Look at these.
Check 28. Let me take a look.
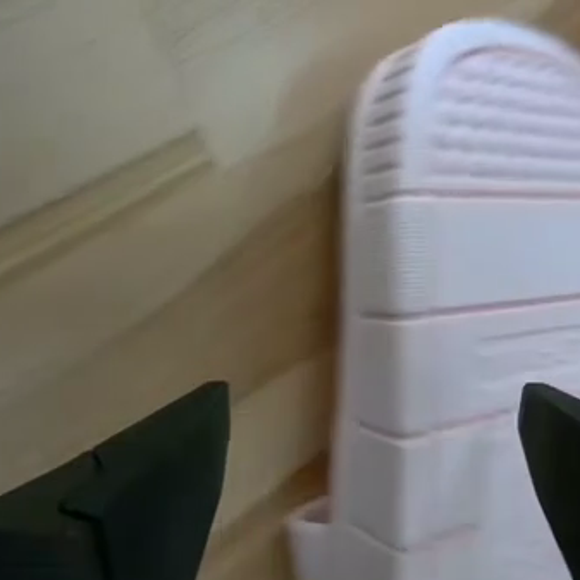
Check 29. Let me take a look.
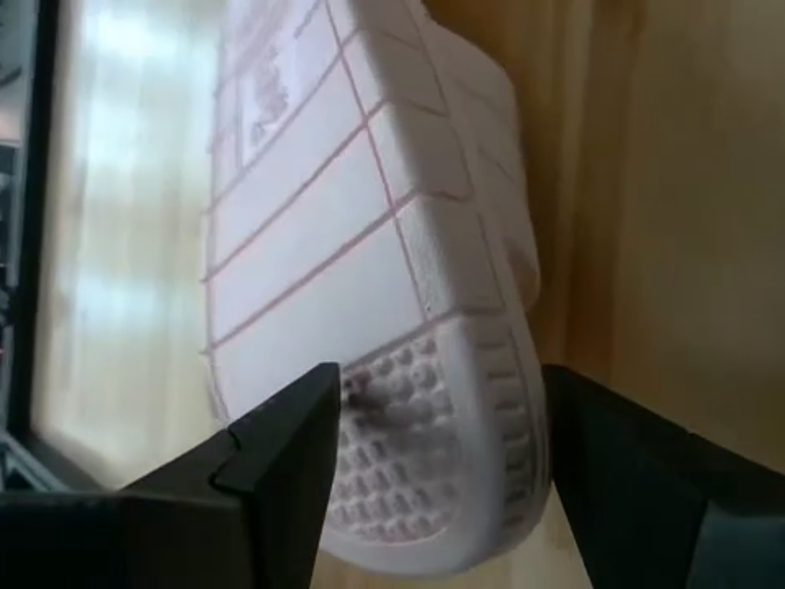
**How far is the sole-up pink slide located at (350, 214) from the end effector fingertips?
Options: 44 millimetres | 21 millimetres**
44 millimetres

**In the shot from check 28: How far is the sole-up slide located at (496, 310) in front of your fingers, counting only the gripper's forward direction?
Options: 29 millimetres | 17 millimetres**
29 millimetres

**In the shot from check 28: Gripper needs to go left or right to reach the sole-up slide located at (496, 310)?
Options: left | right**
right

